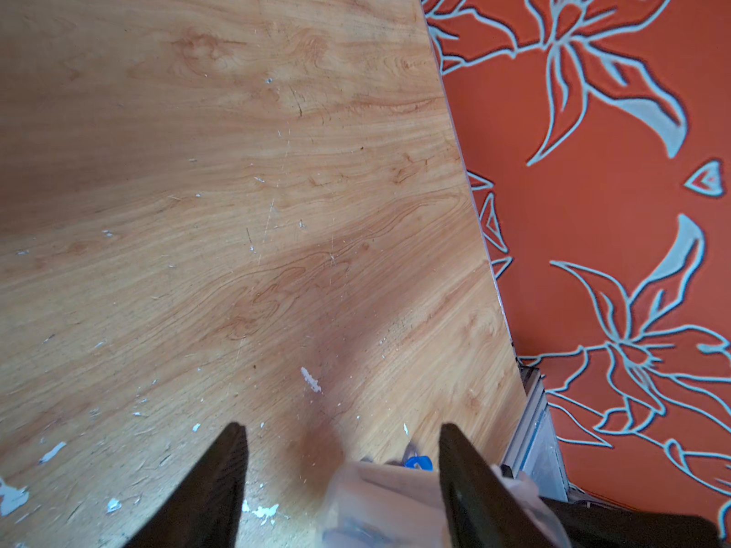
[INFO] pixel (x=274, y=476) camera depth: 23 centimeters
[INFO] depth at pixel (x=320, y=47): 30 centimeters
[INFO] pixel (x=165, y=403) distance from viewpoint: 19 centimeters
